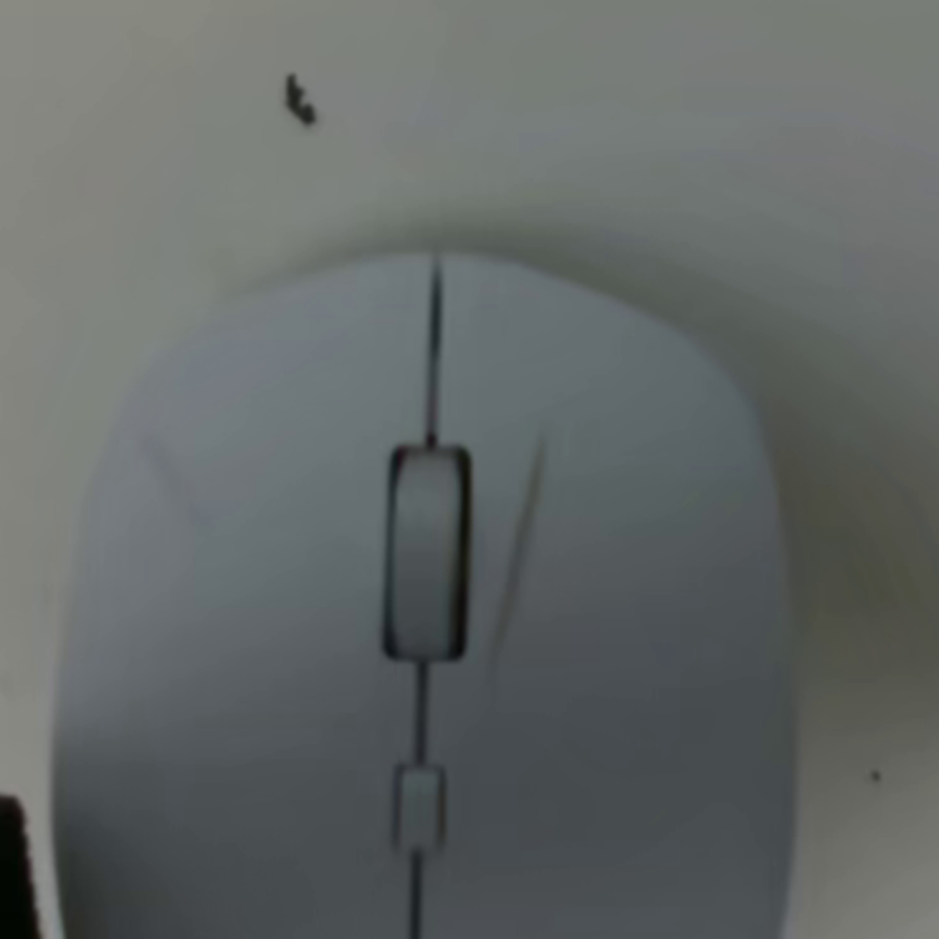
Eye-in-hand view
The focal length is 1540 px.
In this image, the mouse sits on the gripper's left.
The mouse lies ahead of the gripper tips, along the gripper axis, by 0.006 m.
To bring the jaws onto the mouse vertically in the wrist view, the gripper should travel 0.009 m up.
